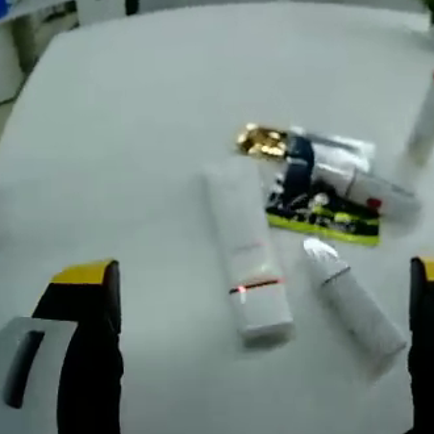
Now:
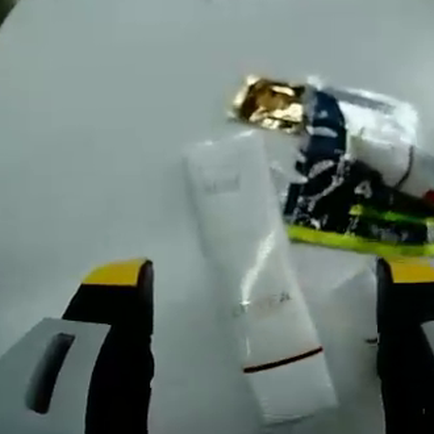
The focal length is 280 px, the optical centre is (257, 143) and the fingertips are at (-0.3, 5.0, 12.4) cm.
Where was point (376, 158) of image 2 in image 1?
[330, 177]
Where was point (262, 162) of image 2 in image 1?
[253, 177]
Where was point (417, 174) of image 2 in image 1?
[358, 187]
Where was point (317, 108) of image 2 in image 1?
[295, 147]
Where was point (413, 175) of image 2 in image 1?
[355, 188]
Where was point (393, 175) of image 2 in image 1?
[342, 188]
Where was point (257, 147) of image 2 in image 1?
[251, 169]
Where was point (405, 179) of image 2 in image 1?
[349, 190]
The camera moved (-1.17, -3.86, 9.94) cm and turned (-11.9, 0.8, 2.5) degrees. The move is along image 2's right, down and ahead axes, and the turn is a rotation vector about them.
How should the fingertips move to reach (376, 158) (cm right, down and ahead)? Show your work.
In image 1: (330, 177)
Lens distortion: too large to triangulate
Depth ~ 18.2 cm
Right of the camera ~ 8.3 cm
Down from the camera ~ 1.0 cm
From the fingertips = (right, down, depth) - fingertips = (8.3, 1.0, 18.2) - (-0.3, 5.0, 12.4) = (8.6, -4.0, 5.8) cm
Is that point where the fingertips would close? no
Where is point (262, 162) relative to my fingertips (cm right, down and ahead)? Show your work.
In image 1: (253, 177)
Lens distortion: small
With the camera's turn undone = (253, 177) rotated by (11.9, -0.8, -2.5) degrees = (249, 119)
Shift in y = 119 - 162 = -43 px
Pixels from centre = 119 - 143 = -24 px
Depth = (focal length * move down - pixels from centre * move ahead) / shift = (280 * (-3.86) - (-24) * 9.94) / (-43) = (-1080.8 - (-238.56)) / (-43) = -842.24 / (-43) = 19.6 cm
Right of the camera = (x - centre x) * depth / focal length = (262 - 257) * 19.6 / 280 = 0.3 cm
Down from the camera = (y - centre y) * depth / focal length = (162 - 143) * 19.6 / 280 = 1.3 cm
From the fingertips = (right, down, depth) - fingertips = (0.3, 1.3, 19.6) - (-0.3, 5.0, 12.4) = (0.6, -3.7, 7.2) cm
Is that point where the fingertips would close? no
